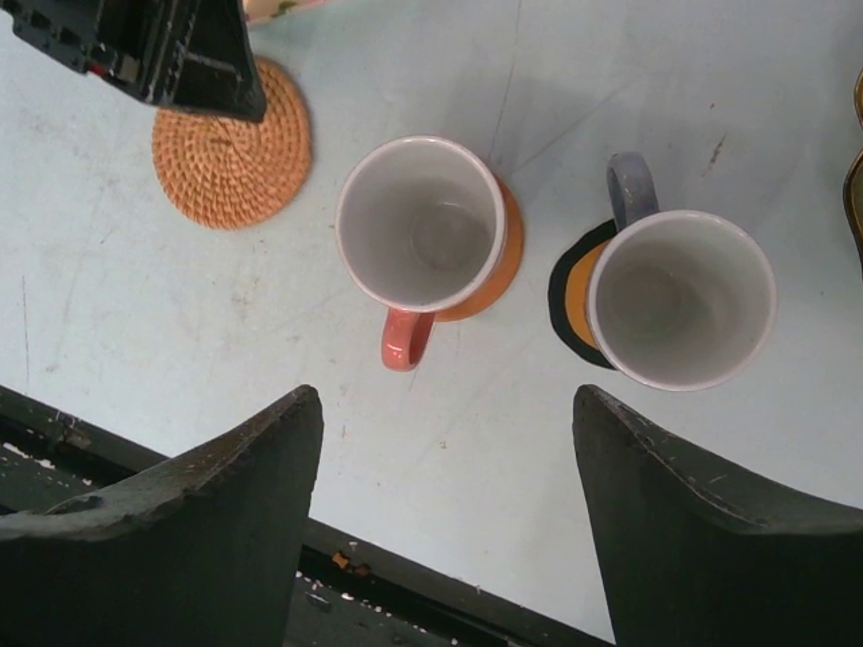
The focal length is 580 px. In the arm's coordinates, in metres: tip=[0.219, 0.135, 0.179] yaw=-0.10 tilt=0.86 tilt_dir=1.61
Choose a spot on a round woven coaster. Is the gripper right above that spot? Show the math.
Round woven coaster: pixel (233, 165)
Spot straight below the gripper: (501, 344)
Gap right in the image ≈ -0.152 m
Gap up in the image ≈ 0.105 m
Image right, in the arm's axes = (cos(yaw), sin(yaw)) = (cos(-0.10), sin(-0.10)) = (0.995, -0.100)
Image up, in the arm's axes = (-sin(yaw), cos(yaw)) = (0.100, 0.995)
Move = gap right × image right + gap up × image up = -0.152 × (0.995, -0.100) + 0.105 × (0.100, 0.995) = (-0.141, 0.120) m
Goal = tip + move = (0.219, 0.135) + (-0.141, 0.120) = (0.078, 0.255) m
Distance to move = √((-0.141)² + 0.120²) = 0.185 m
Lined up (within 0.02 m)? 0.185 ≥ 0.02, so no
